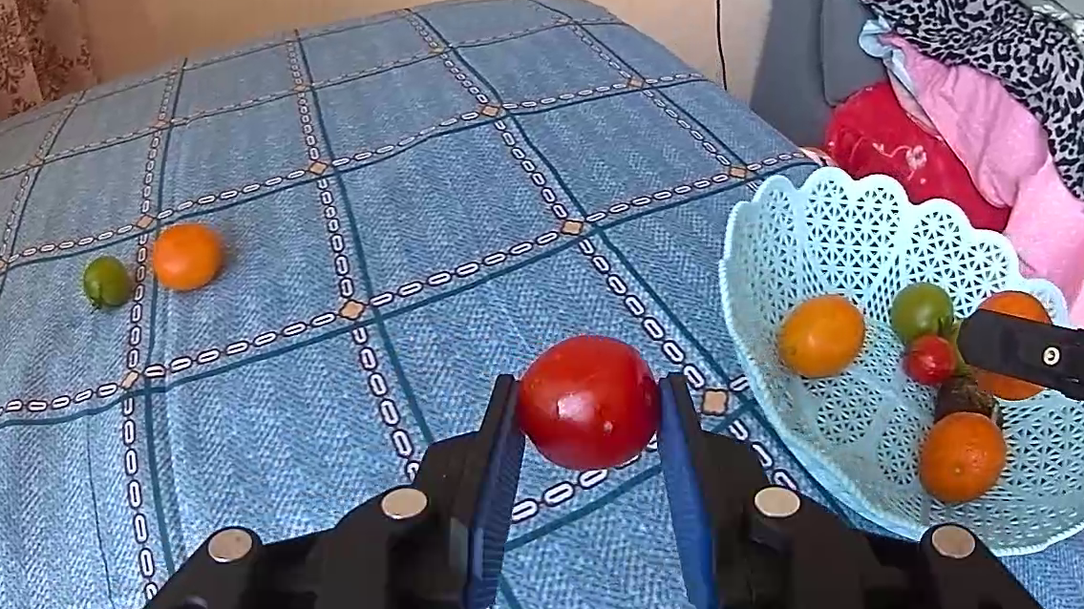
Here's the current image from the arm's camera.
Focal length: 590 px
From the camera's spot, on which side of the mandarin at (x=187, y=256) should I tell someone to look for the red tomato at (x=590, y=401), right or left?
A. left
B. right
Answer: B.
If a person described the red tomato at (x=590, y=401) as being to the left of the mandarin at (x=187, y=256) here, did they get it right?
A. yes
B. no
Answer: B.
